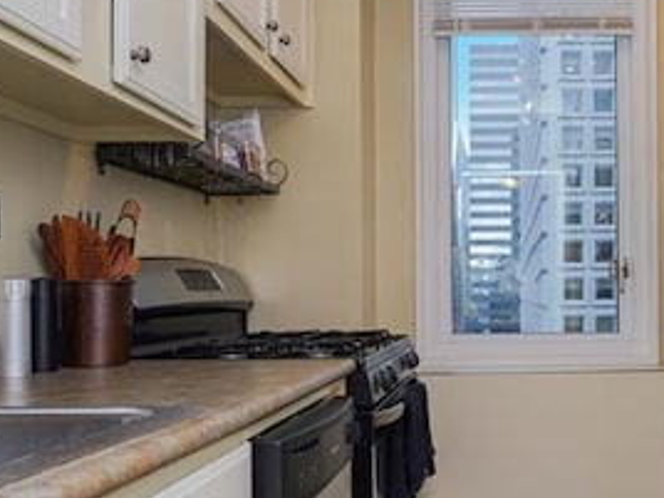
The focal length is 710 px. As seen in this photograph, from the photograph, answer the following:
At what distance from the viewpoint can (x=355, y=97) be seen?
2.63 m

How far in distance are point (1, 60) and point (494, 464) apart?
80.8 inches

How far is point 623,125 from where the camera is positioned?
2.72 m

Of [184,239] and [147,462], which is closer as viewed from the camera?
[147,462]

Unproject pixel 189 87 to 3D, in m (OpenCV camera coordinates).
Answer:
(-0.30, -0.36, 1.76)

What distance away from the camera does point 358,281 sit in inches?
102

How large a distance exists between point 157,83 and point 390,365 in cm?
91

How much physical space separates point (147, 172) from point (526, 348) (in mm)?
1510

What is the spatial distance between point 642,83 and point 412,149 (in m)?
0.96

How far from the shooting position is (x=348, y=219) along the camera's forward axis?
2612mm

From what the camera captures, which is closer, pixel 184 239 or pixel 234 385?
pixel 234 385

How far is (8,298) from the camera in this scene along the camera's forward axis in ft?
5.20

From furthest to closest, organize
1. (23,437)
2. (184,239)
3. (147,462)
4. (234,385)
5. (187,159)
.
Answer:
1. (184,239)
2. (187,159)
3. (234,385)
4. (23,437)
5. (147,462)

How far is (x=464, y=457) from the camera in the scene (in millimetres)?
2656

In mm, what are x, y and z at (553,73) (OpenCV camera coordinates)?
(909, -717, 2823)

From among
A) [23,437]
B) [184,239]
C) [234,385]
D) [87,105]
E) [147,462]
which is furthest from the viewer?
[184,239]

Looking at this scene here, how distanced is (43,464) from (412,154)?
7.47 feet

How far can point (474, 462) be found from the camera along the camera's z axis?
8.68ft

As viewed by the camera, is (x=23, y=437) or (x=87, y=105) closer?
(x=23, y=437)

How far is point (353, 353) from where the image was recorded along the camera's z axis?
72.6 inches

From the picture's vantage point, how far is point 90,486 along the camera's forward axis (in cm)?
72

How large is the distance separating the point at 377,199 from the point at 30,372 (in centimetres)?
155

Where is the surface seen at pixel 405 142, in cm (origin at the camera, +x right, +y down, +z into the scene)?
(31, -42, 289)
